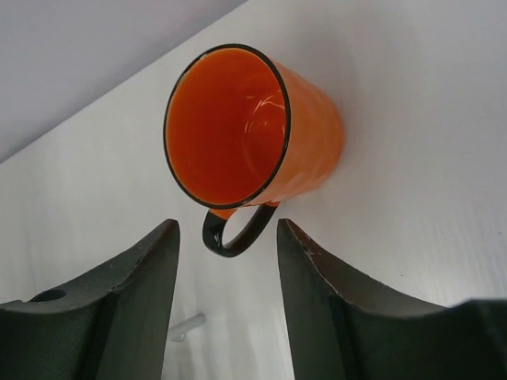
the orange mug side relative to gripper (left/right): right
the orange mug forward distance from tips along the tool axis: 11.3 cm
